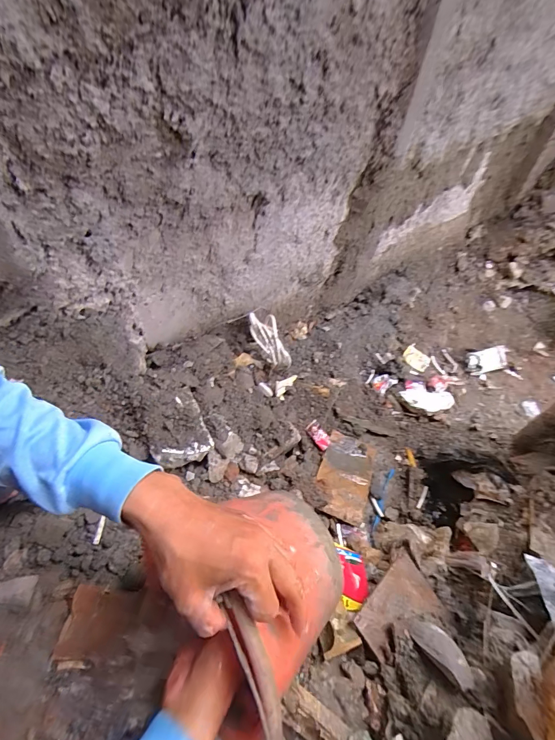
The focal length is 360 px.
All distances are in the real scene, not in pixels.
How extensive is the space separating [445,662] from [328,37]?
105.6cm

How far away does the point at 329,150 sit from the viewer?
845mm

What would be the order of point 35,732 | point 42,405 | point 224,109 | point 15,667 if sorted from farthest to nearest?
point 224,109, point 15,667, point 35,732, point 42,405

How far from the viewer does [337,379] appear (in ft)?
3.845

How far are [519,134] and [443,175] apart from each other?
42.5cm

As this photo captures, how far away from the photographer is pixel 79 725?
0.387 metres

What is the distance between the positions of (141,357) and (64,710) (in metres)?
0.556

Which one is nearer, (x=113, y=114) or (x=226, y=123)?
(x=113, y=114)

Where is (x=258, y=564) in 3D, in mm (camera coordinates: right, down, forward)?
(-15, 152, 279)

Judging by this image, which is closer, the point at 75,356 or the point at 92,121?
the point at 92,121

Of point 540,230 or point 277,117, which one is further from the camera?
point 540,230

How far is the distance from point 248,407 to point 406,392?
60.4 cm

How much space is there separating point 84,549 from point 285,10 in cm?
91.7

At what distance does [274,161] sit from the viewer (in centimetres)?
77.8

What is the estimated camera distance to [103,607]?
1.550 ft

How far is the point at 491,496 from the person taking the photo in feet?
2.559

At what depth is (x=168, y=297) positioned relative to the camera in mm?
862

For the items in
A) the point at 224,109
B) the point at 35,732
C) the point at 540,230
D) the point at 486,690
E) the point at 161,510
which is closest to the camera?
the point at 161,510

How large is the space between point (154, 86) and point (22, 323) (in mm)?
462

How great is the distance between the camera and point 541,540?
2.180ft

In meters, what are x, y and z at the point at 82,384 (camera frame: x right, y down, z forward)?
(-0.366, 0.027, 0.673)

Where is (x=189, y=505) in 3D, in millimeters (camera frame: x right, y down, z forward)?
(-73, 113, 297)

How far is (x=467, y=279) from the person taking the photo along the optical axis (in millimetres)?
1567
